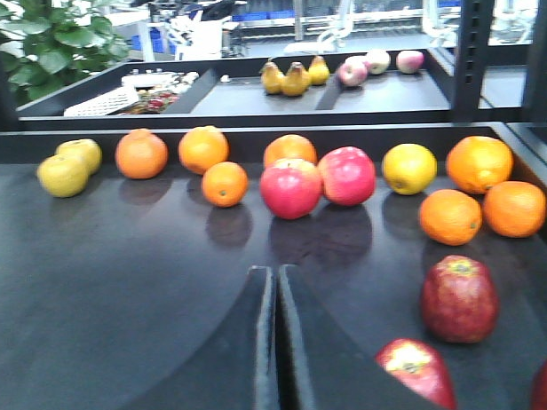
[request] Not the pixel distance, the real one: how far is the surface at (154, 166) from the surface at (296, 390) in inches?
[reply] Best guess: 32.9in.
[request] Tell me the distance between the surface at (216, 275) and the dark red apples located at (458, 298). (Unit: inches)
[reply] I get 11.7in.
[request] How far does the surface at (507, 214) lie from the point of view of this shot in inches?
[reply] Roughly 22.8in from the viewpoint.
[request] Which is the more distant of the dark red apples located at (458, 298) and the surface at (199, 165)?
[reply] I'd go with the surface at (199, 165).
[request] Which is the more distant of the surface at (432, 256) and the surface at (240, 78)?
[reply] the surface at (240, 78)
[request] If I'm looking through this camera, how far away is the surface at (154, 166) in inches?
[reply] I'd estimate 34.1in.
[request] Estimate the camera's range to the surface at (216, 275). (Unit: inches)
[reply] Depth: 22.8in.
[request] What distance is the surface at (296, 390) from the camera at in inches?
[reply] Estimated at 2.8in.
